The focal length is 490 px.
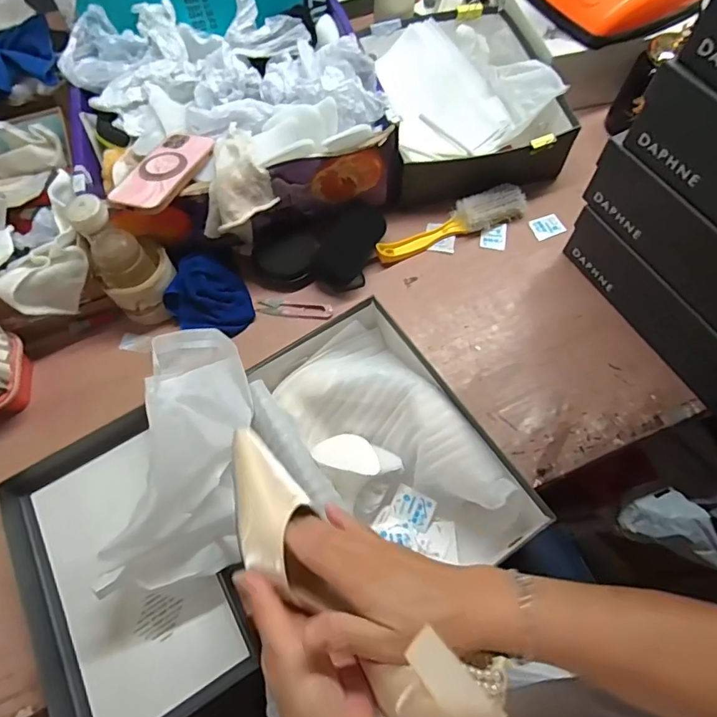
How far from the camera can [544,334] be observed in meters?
0.648

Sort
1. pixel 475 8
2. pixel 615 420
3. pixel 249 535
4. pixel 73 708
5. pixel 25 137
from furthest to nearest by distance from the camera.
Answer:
pixel 475 8 > pixel 25 137 > pixel 615 420 > pixel 73 708 > pixel 249 535

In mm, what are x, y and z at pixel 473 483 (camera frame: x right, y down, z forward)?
(112, 120, 493)

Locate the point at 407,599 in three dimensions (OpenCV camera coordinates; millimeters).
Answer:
(31, 156, 336)

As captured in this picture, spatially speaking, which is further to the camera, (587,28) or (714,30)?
(587,28)

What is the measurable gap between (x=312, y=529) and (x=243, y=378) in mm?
186

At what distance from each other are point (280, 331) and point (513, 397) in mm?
308

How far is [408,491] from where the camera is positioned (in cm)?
54.5

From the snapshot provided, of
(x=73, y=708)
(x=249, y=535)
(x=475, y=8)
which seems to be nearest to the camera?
(x=249, y=535)

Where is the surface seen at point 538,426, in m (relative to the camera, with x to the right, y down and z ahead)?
(0.209, 0.078, 0.588)

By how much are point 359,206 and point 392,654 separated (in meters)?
0.554

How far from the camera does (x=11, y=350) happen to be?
0.572 m

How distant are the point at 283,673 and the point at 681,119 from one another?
1.814 ft

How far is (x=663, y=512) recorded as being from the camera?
653mm

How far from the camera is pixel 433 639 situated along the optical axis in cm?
30.5

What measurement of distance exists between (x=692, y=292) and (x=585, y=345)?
136 mm

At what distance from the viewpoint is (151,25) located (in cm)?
63.4

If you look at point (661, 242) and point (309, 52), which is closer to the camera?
point (661, 242)

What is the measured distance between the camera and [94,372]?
0.653 m

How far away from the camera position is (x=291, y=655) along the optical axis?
32.7 cm

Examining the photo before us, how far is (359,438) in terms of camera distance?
557 mm

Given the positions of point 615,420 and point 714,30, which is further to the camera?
point 615,420

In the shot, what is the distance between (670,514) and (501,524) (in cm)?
26.4
